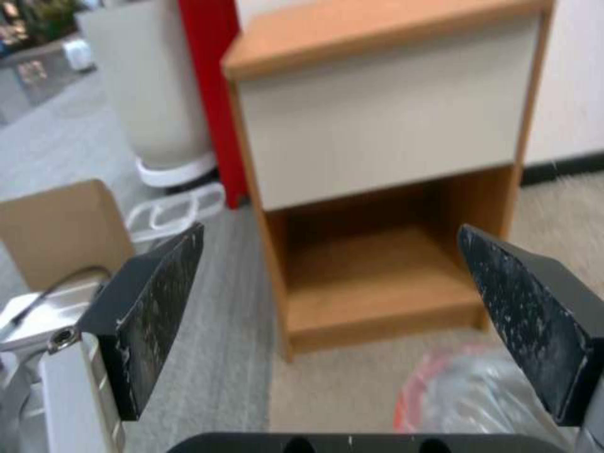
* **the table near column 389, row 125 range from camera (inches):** 15.9
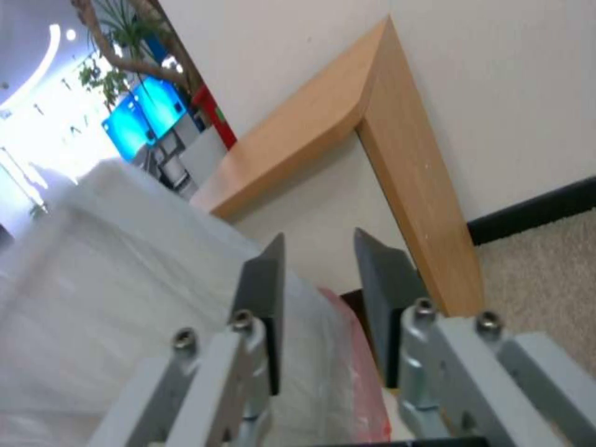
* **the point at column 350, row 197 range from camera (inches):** 13.4
